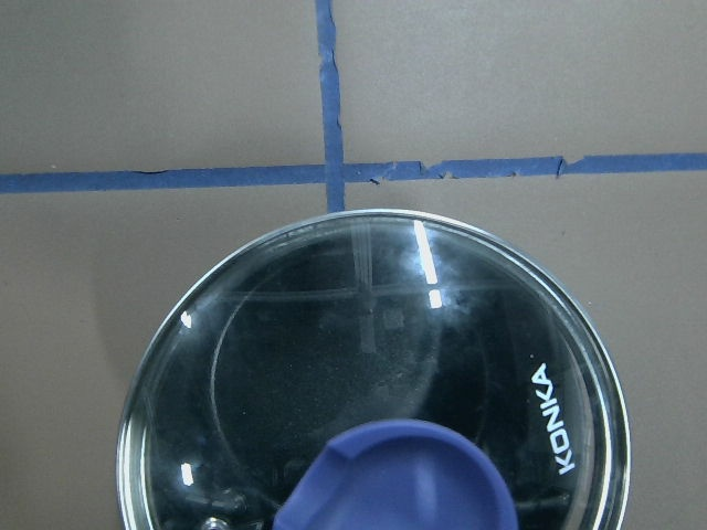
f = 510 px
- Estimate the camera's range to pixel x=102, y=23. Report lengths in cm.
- 26.6 centimetres
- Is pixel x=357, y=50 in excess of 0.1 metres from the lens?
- Yes
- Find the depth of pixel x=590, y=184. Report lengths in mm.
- 289 millimetres
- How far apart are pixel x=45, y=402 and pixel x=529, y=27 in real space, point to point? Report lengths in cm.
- 33.1 centimetres
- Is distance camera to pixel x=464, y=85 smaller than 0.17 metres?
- No
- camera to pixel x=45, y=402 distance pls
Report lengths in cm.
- 27.2 centimetres
